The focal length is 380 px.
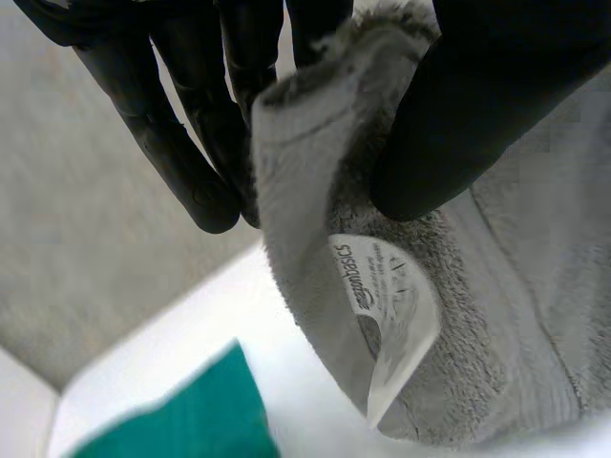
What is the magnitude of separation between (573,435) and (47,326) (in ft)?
2.39

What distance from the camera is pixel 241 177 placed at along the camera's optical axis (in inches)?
4.96

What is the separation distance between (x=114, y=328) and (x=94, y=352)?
55 millimetres

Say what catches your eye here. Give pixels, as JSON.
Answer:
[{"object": "white label", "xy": [387, 316]}, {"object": "grey towel", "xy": [496, 316]}]

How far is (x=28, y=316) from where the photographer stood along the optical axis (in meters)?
0.61

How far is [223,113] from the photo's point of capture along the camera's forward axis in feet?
0.41

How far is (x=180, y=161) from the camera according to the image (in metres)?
0.12

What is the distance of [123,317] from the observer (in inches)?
26.96

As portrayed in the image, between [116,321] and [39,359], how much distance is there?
13.4 centimetres

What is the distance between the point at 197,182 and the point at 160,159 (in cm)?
1.4

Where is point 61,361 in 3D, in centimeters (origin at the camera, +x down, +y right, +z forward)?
(23.0, -43.5, 66.0)

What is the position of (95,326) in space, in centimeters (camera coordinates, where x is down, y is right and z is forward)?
(17.0, -37.8, 66.8)

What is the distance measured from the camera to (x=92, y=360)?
68.1 cm

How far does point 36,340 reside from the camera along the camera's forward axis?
0.63m

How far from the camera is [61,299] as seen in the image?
0.63 meters
